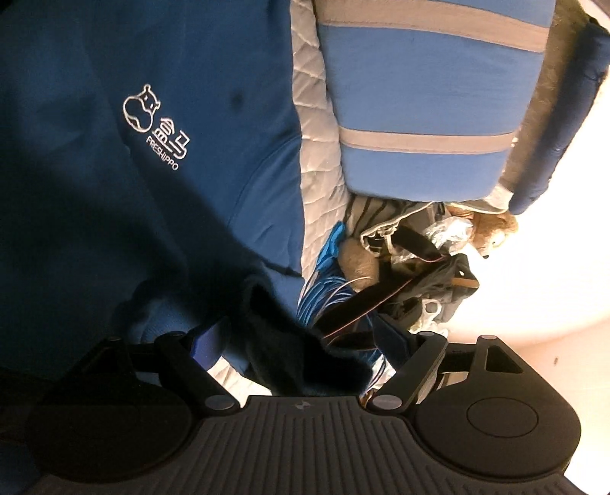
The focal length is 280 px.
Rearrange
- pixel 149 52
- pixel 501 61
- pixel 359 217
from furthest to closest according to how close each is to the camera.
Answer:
pixel 359 217 → pixel 501 61 → pixel 149 52

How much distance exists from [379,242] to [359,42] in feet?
1.381

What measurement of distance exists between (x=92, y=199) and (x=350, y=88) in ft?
1.139

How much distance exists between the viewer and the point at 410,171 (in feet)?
1.519

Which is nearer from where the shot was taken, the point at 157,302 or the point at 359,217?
the point at 157,302

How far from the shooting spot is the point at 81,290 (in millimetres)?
100

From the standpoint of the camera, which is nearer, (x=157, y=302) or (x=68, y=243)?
(x=68, y=243)

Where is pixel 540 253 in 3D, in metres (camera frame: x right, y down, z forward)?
(1.217, 0.001, 1.062)

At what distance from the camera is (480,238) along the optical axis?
83.7 centimetres

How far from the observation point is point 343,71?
1.016 ft

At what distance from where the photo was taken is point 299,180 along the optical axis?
1.074ft

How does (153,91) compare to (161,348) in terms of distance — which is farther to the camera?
(153,91)

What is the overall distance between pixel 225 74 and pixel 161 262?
14.1 cm

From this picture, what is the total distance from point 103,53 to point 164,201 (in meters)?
0.101

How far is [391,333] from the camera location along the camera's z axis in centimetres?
11.3

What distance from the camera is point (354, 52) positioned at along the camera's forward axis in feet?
0.912

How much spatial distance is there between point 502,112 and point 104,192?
47.9 cm

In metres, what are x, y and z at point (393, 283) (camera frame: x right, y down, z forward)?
(0.204, 0.068, 0.617)

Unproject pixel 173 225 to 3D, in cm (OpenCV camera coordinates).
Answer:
(-8.7, -1.8, 17.1)

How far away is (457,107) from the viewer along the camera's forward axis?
0.318m

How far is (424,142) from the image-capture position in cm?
39.1

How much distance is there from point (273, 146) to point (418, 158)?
282mm

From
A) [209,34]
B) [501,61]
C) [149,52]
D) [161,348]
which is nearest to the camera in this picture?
[161,348]
